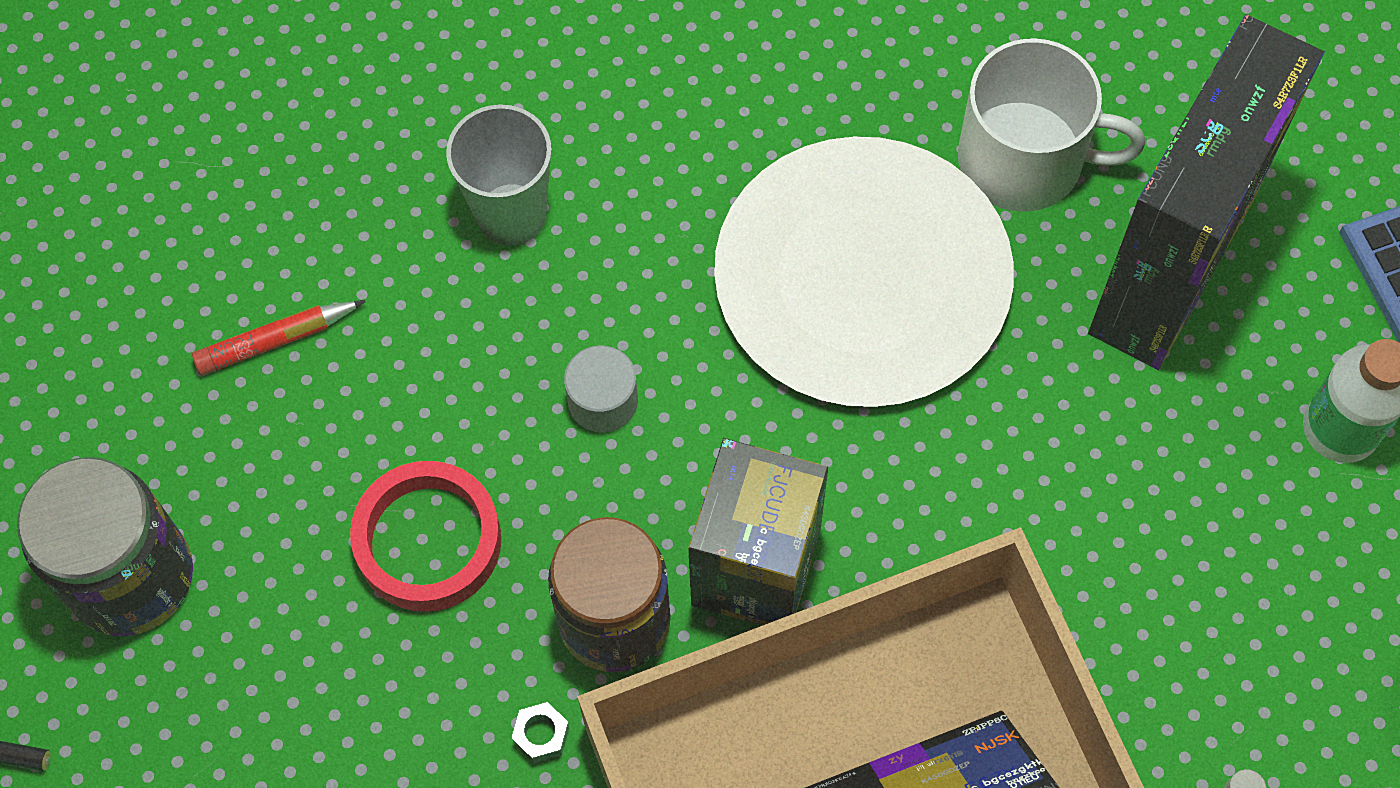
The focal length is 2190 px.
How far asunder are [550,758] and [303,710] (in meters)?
0.165

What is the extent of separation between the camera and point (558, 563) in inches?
52.98

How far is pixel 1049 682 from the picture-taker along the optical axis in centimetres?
142.3

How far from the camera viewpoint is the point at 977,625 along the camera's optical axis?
1438 millimetres

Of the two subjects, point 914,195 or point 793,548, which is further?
point 914,195

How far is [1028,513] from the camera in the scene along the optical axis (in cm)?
147.1

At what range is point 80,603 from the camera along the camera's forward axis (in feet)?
4.509

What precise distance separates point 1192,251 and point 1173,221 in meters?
0.029

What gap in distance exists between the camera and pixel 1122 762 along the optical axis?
4.363 ft

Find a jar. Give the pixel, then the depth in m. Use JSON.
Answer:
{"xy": [610, 594], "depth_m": 1.338}

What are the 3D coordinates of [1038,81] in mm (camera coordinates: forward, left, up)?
(1556, -241, 222)

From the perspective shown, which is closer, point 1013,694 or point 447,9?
point 1013,694

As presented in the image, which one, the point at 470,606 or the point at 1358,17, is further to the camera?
the point at 1358,17

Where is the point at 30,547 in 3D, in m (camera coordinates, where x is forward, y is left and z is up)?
(1.342, 0.411, -0.094)

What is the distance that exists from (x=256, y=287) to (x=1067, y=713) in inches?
24.84

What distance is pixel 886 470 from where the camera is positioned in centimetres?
148.4

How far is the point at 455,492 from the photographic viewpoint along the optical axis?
1.478 m

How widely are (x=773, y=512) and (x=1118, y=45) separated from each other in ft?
1.630
